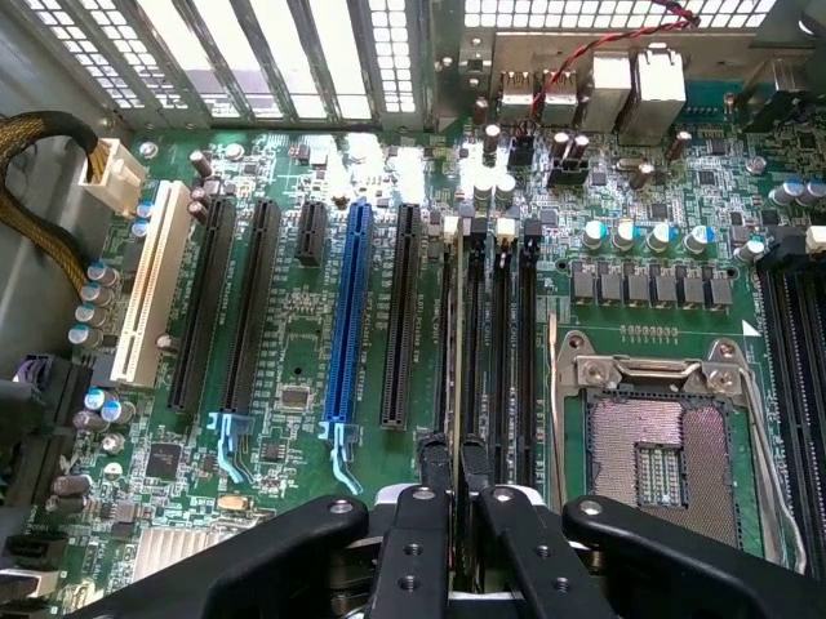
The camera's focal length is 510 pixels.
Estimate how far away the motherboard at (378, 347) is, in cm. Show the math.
Physical span ≈ 26.9 cm
Edges: (87, 366), (766, 324)
Span in pixels = sqrt((766 - 87)^2 + (366 - 324)^2) = 680 px
Distance from the camera = focal length * physical span / span in pixels = 510 * 26.9 / 680 = 20.2 cm
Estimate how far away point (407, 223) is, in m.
0.207
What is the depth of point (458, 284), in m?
0.201
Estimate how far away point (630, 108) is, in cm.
20.5
